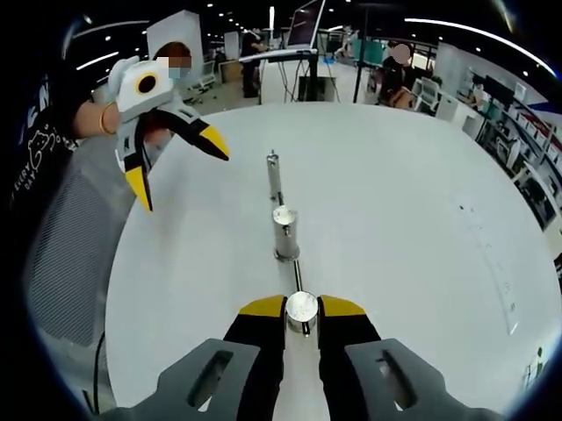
[request] Is pixel (406,178) less than 680 millimetres out from the lens?
(A) Yes
(B) No
[reply] A
[request] Is pixel (283,78) nearer to the camera than pixel (373,263), or the other way round?
(A) pixel (373,263)
(B) pixel (283,78)
[reply] A
[request] Depth to pixel (250,139), please.
(A) 227 millimetres
(B) 147 millimetres
(C) 348 millimetres
[reply] C
[request] Roughly how far is pixel (283,78) from pixel (250,139) in the actual scene?
(A) 1777 millimetres
(B) 3230 millimetres
[reply] A
[request] Find how much deeper pixel (212,70) is than pixel (282,92) in this image.
(A) 3488 millimetres
(B) 1870 millimetres
(C) 6506 millimetres
(D) 1003 millimetres
[reply] D
[request] what is distance between pixel (282,92) and pixel (305,301)
(A) 3564 millimetres
(B) 2107 millimetres
[reply] B
[request] is pixel (305,301) further away than 40 millimetres from cam
(A) No
(B) Yes
[reply] B
